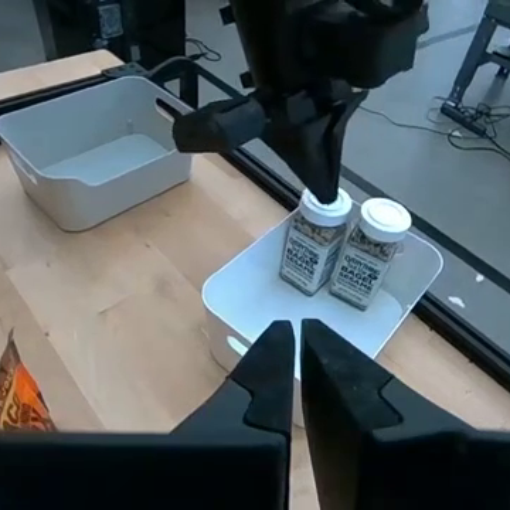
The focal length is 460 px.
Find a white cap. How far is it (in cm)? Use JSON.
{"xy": [384, 214], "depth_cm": 39.6}
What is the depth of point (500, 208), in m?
1.983
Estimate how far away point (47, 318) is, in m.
0.424
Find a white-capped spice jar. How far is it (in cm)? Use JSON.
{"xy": [371, 247], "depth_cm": 40.5}
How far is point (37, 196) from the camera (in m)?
0.489
